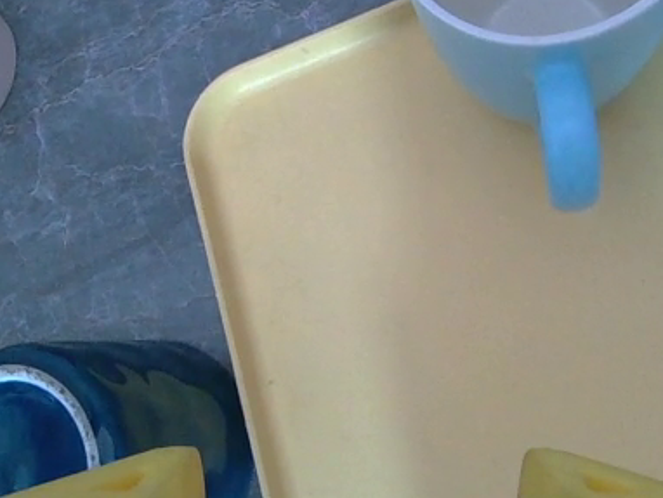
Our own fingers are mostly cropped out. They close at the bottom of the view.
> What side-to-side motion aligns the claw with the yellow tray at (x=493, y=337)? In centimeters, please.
right by 5 cm
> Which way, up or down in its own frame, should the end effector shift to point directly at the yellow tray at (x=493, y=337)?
down
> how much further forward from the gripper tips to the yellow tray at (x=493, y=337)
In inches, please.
6 in
